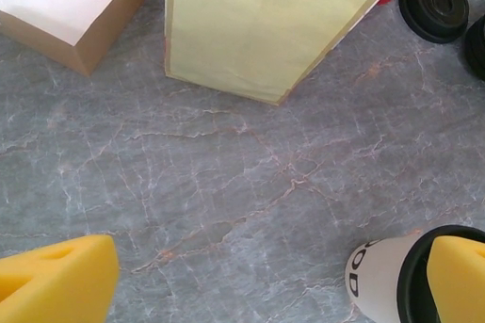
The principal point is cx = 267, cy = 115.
Query: Work out the vector from the gripper's fingertips to the round black lid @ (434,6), giving x, y, z in inches along the camera axes x right, y down, z forward.
Result: 7.5, -6.3, 12.9
Query: What translation, in inches, carries the fingertip point onto the cup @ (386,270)? Express it along the camera axes: x right, y down, z forward.
Result: 3.3, 2.9, 6.5
